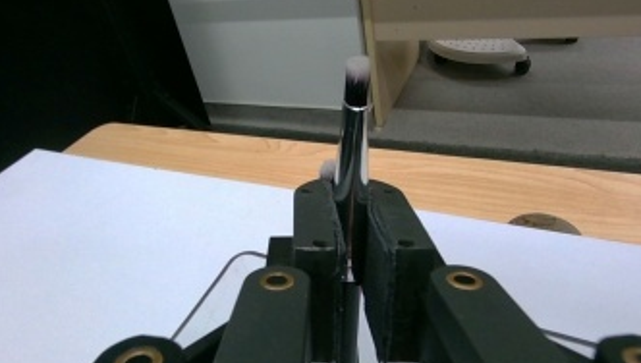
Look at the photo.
Looking at this photo, what's the depth of the makeup brush at pixel (354, 139)? 92 millimeters
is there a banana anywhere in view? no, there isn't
I'm wondering how far pixel (122, 47) is from pixel (2, 335). 1263 millimeters
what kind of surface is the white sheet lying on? a light wood-look desk
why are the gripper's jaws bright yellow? they aren't yellow, the gripper's jaws are black.
how far apart pixel (350, 221) and the makeup brush at pixel (354, 139) 19 millimeters
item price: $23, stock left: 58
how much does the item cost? $23
